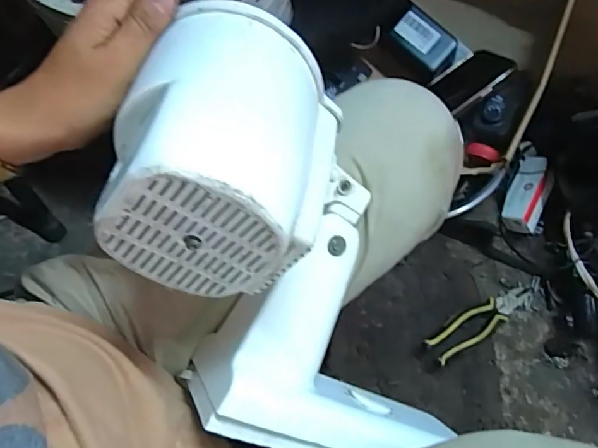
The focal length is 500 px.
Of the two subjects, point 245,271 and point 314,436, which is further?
point 314,436

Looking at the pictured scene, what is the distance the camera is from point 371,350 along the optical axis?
68.7cm

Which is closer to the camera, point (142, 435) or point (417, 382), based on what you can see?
point (142, 435)

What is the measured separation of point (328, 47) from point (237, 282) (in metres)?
0.361

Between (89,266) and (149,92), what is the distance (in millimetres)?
196

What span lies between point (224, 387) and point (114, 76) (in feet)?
0.648

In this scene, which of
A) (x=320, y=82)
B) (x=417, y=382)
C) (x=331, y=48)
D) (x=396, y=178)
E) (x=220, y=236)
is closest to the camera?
(x=220, y=236)

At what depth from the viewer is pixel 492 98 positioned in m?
0.568

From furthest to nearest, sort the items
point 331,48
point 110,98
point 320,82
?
point 331,48, point 320,82, point 110,98

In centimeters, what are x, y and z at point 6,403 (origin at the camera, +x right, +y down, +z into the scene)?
(-12.3, 7.8, 23.0)

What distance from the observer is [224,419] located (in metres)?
0.327

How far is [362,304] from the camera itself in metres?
0.704

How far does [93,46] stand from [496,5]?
1.654ft

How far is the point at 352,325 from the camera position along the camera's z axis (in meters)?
0.696

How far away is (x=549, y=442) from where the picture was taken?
31.5 cm

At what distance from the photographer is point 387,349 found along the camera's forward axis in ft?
2.239

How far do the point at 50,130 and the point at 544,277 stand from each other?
25.92 inches

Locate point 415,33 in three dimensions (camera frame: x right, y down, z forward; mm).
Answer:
(144, -230, 611)

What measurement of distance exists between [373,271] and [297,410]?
13.7cm

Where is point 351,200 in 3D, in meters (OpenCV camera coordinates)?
(0.041, -0.017, 0.375)

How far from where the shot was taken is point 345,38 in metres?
0.555

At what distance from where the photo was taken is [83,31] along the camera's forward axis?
0.995ft

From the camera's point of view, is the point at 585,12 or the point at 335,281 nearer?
the point at 335,281
